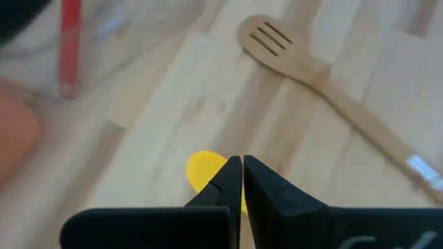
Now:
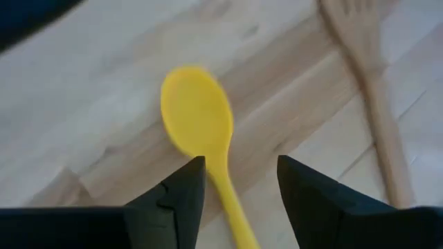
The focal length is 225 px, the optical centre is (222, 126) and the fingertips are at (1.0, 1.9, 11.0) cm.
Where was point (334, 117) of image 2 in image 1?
[311, 124]
